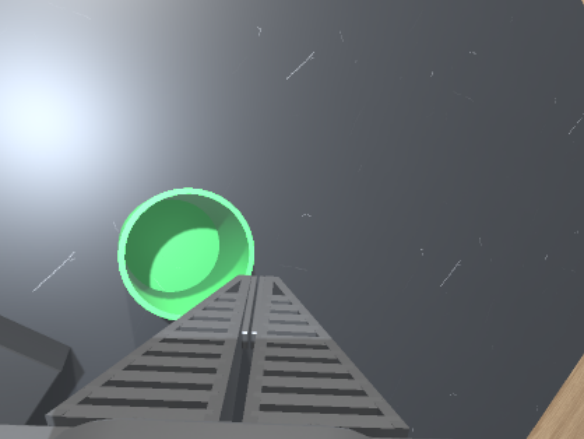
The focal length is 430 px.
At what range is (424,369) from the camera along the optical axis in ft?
1.266

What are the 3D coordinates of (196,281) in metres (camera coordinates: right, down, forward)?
(-0.068, 0.044, 0.307)

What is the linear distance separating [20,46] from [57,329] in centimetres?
17.6

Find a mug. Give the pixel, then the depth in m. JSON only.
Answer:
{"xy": [182, 249], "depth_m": 0.303}

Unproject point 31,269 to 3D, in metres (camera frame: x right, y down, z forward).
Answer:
(-0.162, 0.031, 0.273)

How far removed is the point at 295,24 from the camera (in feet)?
1.109

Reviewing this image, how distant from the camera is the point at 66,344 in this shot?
28.0 cm

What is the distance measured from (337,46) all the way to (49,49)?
8.04 inches

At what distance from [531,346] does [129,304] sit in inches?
15.51

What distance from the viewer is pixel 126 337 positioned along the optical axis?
293 mm

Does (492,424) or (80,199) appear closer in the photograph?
(80,199)

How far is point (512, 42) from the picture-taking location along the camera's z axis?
0.422 meters

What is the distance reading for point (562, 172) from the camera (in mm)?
451

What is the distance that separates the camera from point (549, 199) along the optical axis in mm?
444

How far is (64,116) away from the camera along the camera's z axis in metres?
0.280
